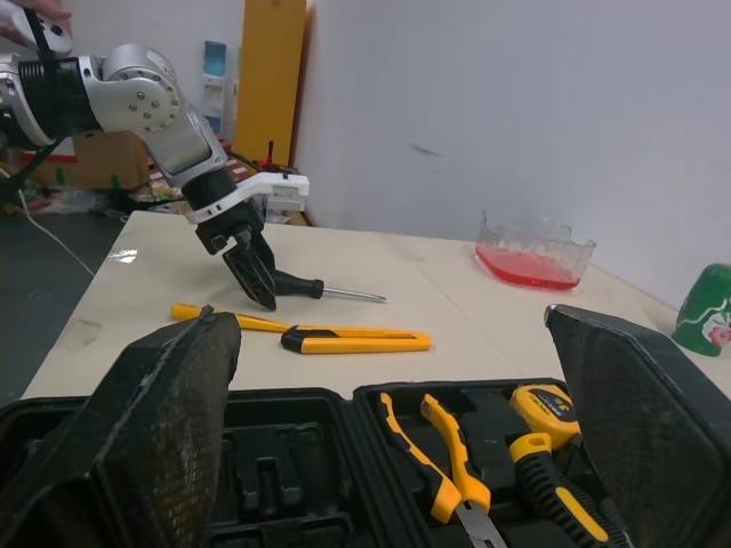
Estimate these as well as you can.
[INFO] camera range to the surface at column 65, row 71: 32.3 cm
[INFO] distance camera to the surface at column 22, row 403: 23.2 cm
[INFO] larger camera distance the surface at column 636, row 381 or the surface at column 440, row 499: the surface at column 440, row 499
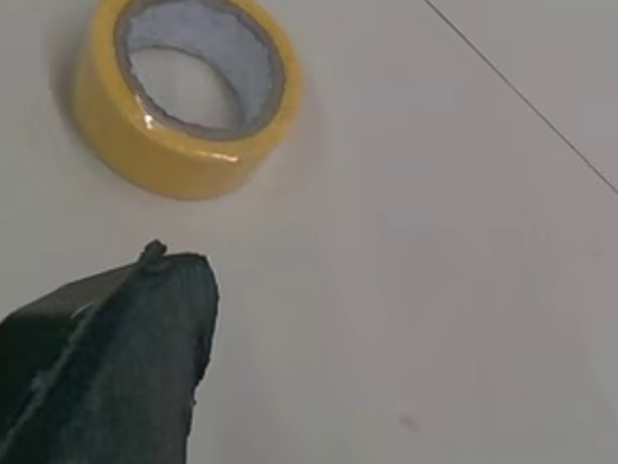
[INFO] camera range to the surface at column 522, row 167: 23.0 cm
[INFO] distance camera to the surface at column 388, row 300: 19.0 cm
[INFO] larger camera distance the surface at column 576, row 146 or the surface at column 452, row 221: the surface at column 576, row 146
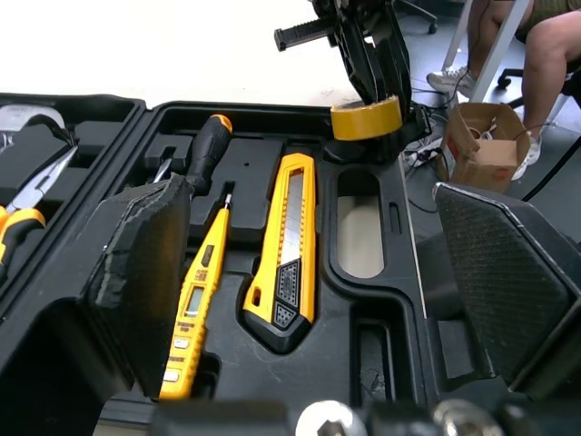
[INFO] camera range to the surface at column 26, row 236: 20.1 cm
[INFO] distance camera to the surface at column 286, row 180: 23.8 cm
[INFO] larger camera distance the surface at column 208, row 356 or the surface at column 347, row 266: the surface at column 347, row 266
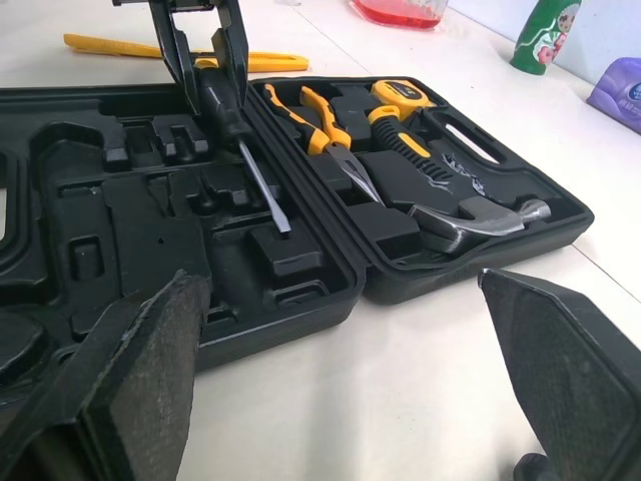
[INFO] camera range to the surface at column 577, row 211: 27.6 cm
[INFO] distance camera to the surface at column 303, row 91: 33.4 cm
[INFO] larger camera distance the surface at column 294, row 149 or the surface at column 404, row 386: the surface at column 294, row 149
